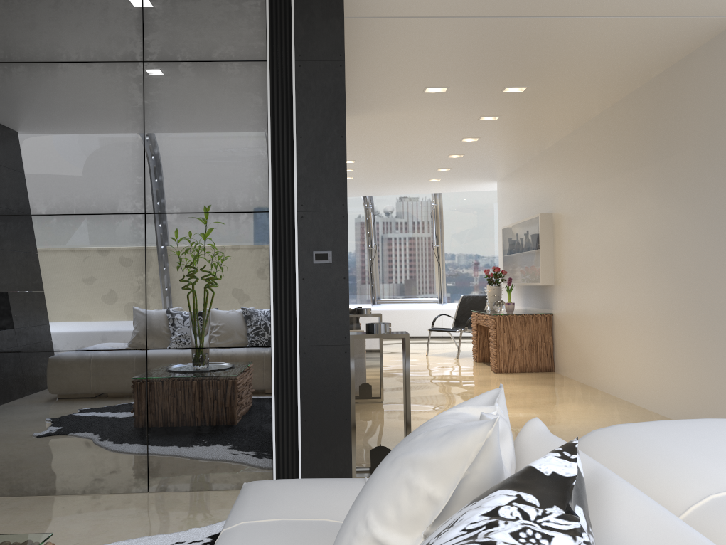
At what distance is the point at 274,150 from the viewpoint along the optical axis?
12.0ft

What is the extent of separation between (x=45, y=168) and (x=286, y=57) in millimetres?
1523

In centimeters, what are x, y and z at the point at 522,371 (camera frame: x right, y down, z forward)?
(204, 126, 808)

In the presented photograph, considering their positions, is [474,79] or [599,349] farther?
[599,349]

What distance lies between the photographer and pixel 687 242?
4.94 m

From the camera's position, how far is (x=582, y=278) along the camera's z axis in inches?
280

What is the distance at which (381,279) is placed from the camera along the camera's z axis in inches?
549

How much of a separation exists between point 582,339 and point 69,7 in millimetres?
5925

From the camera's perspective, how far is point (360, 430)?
3682 millimetres

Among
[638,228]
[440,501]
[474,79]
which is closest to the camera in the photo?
[440,501]

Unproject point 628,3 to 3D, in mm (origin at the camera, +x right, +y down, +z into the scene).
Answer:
(1678, -1694, 3977)

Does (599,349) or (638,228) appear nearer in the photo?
(638,228)

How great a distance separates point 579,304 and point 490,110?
2.48 meters

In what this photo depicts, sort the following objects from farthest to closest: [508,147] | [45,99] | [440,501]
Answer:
[508,147], [45,99], [440,501]

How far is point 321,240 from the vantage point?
365 centimetres

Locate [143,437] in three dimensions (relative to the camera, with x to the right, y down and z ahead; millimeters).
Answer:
(-1246, 941, 3589)

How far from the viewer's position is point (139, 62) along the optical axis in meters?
3.63

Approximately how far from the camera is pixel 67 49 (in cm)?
362

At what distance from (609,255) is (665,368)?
1461 mm

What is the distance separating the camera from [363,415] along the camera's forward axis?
3684 mm

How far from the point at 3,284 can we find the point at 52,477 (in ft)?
3.70

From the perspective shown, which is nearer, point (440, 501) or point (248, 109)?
point (440, 501)

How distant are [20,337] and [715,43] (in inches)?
197
